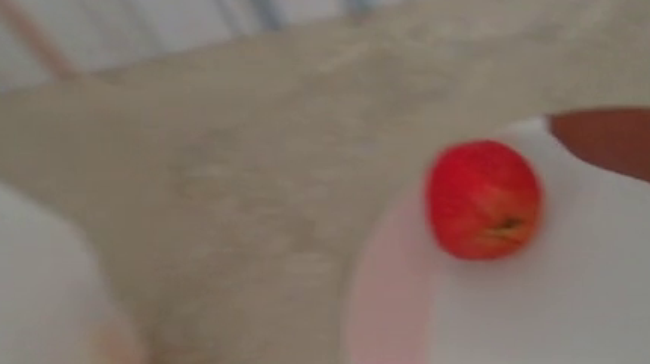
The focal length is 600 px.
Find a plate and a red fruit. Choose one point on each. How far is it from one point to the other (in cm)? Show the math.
Plate: pixel (628, 337), depth ≈ 28.6 cm
Red fruit: pixel (482, 194), depth ≈ 29.1 cm
Difference in the image plane ≈ 9.8 cm
Depth difference = 29.1 − 28.6 = 0.5 cm
Distance = √(difference in the image plane² + depth difference²) = √(9.8² + 0.5²) = 9.8 cm
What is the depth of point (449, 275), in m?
0.340
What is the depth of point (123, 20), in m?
0.573
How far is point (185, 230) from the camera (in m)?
0.458
